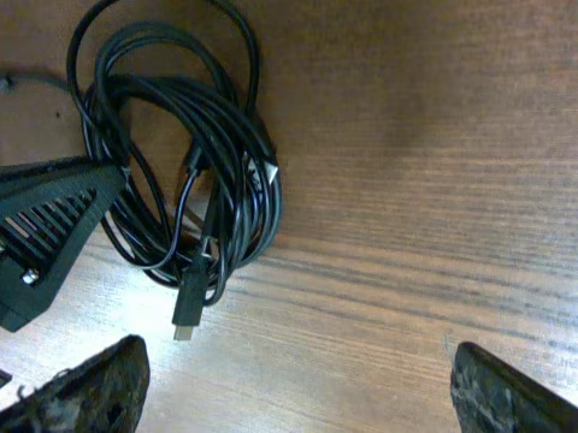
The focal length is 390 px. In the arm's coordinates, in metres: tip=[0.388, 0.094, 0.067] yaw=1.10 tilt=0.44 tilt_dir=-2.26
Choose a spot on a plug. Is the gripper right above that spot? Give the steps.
Plug: pixel (188, 312)
Where the gripper would land: (383, 244)
Gap right in the picture ≈ -0.078 m
Gap up in the picture ≈ -0.035 m
Picture right, in the arm's axes = (cos(yaw), sin(yaw)) = (cos(1.10), sin(1.10)) = (0.454, 0.891)
Picture up, in the arm's axes = (-sin(yaw), cos(yaw)) = (-0.891, 0.454)
Move = gap right × picture right + gap up × picture up = -0.078 × (0.454, 0.891) + (-0.035) × (-0.891, 0.454) = (-0.004, -0.085) m
Goal = tip + move = (0.388, 0.094) + (-0.004, -0.085) = (0.384, 0.009) m
Length of the move = √((-0.004)² + (-0.085)²) = 0.085 m
Lined up (within 0.02 m)? 0.085 ≥ 0.02, so no
